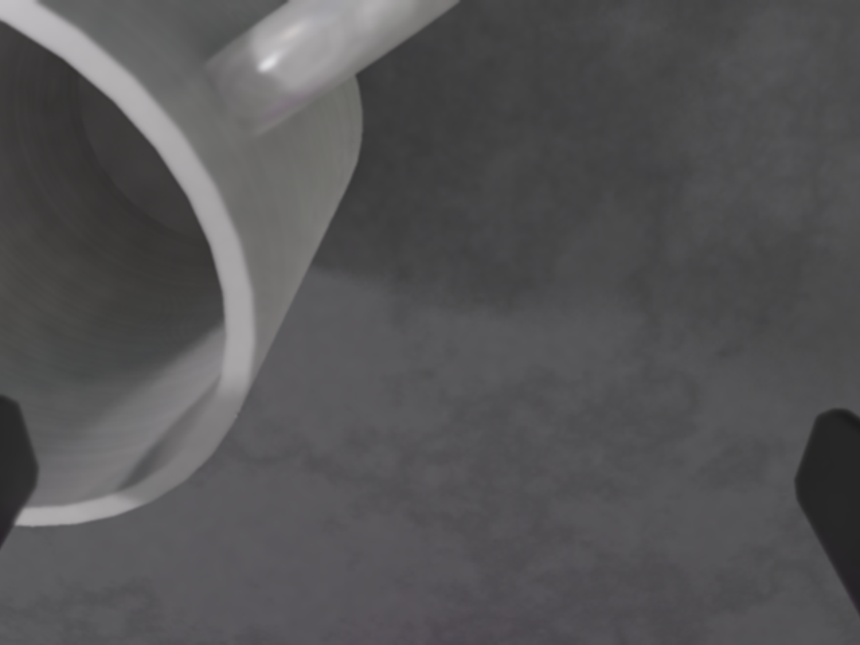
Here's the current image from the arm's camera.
> How big a vertical shift, in the end effector's frame, aims the gripper at the surface at column 612, row 67 (millimetres)? Roughly is fine. Answer in JSON. Count up as positive.
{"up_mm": 29}
> Determine how far the end effector tips are from the mug. (in millimetres) Roughly is fine. Answer in JSON.
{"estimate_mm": 107}
> What is the forward (approach-axis) distance from the jaw tips to the surface at column 681, row 450 (millimetres)? Roughly is fine. Answer in JSON.
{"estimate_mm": 95}
> Which horizontal and vertical shift centers the end effector on the surface at column 681, row 450 (millimetres)? Roughly is fine. Answer in JSON. Count right and up as positive.
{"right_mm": 76, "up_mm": -77}
> How much farther forward along the tool axis is the surface at column 612, row 67 than the fingertips (millimetres)? Roughly is fine. Answer in JSON.
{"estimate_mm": 97}
> If the jaws kept going straight ahead, would they pass within 30 mm of the surface at column 308, row 350? Answer in JSON.
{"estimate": false}
> My fingers vs the surface at column 612, row 67: how far apart, left to right (millimetres)? Roughly is fine. Answer in JSON. Use signs: + is right.
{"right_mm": 42}
